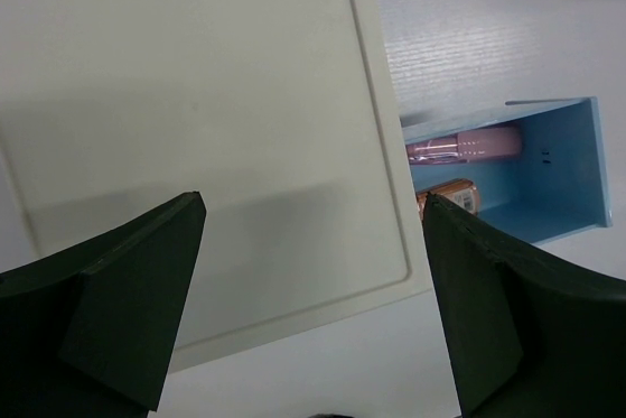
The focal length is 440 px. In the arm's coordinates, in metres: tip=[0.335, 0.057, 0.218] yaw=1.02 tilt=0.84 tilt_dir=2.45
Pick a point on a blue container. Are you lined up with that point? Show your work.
Blue container: at (542, 196)
Going straight down, the gripper lands at: (296, 185)
Error right in the picture ≈ 0.167 m
Error up in the picture ≈ -0.020 m
Picture right, in the arm's axes = (cos(yaw), sin(yaw)) = (cos(1.02), sin(1.02)) = (0.523, 0.852)
Picture up, in the arm's axes = (-sin(yaw), cos(yaw)) = (-0.852, 0.523)
Move = error right * picture right + error up * picture up = 0.167 * (0.523, 0.852) + (-0.020) * (-0.852, 0.523) = (0.104, 0.132) m
Target = tip + move = (0.335, 0.057) + (0.104, 0.132) = (0.439, 0.189) m
Distance to move = sqrt(0.104^2 + 0.132^2) = 0.168 m
Lined up (within 0.02 m)? 0.168 >= 0.02, so no
